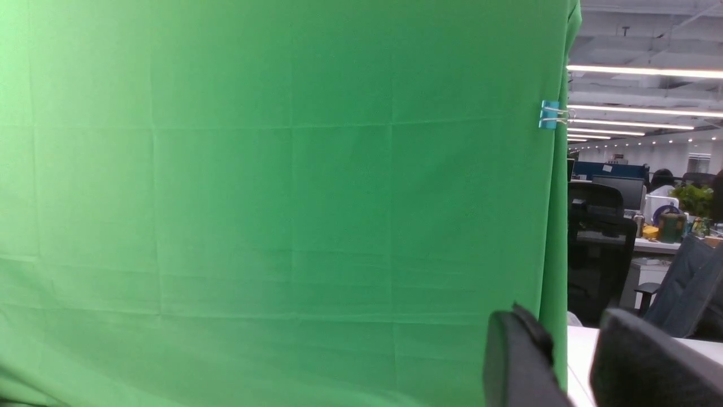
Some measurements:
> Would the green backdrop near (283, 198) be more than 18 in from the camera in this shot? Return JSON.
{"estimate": true}
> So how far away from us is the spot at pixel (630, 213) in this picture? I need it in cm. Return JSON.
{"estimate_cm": 256.1}
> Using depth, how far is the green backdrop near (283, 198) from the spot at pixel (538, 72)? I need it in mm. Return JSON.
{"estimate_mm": 339}
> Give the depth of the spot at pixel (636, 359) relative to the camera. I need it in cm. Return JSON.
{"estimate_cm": 9.4}
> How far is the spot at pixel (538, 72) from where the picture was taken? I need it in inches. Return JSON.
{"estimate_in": 22.5}
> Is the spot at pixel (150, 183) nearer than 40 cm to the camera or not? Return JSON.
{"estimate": false}
